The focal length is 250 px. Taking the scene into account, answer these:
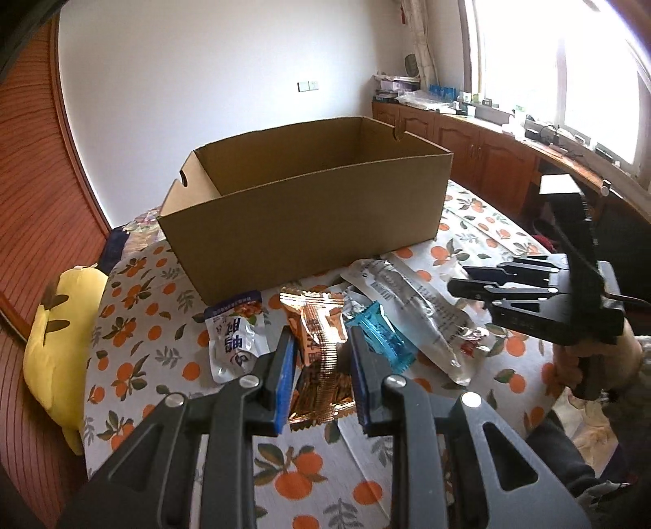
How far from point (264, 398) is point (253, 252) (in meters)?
0.177

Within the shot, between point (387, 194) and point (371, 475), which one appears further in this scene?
point (387, 194)

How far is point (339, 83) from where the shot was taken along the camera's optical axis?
1.670m

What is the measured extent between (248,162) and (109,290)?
322mm

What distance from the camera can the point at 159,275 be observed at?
0.310 m

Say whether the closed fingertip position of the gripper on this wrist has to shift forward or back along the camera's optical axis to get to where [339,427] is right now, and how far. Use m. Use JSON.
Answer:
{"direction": "forward", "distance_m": 0.032}

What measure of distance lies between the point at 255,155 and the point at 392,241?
0.268 metres

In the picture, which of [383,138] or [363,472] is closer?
[363,472]

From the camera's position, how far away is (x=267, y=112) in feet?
5.378

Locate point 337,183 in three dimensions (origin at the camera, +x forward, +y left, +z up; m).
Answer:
(0.211, -0.012, 0.076)

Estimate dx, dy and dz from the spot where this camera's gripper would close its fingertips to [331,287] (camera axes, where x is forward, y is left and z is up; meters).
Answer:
(0.127, -0.008, 0.016)

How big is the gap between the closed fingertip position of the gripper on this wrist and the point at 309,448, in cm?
10.1

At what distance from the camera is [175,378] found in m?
0.196

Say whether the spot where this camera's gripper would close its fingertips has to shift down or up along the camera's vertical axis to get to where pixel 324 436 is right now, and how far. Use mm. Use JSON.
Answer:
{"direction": "down", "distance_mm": 90}

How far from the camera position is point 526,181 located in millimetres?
942

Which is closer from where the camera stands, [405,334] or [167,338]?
[405,334]

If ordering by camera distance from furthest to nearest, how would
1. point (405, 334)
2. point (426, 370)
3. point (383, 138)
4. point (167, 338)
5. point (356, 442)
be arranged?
1. point (383, 138)
2. point (167, 338)
3. point (405, 334)
4. point (426, 370)
5. point (356, 442)

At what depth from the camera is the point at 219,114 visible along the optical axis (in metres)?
1.492

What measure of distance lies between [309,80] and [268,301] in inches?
79.67

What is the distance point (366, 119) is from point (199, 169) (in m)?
0.291

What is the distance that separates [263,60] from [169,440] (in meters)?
2.103

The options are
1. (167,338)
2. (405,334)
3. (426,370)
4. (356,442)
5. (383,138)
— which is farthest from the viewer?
(383,138)

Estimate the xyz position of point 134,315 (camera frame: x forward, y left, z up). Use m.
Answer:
(0.256, 0.249, -0.061)

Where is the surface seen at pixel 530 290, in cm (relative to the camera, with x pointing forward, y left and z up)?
(14.9, -16.5, -1.7)

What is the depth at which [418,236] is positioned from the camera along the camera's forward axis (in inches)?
11.78

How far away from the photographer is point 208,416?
0.201ft

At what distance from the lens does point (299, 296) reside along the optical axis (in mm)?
125
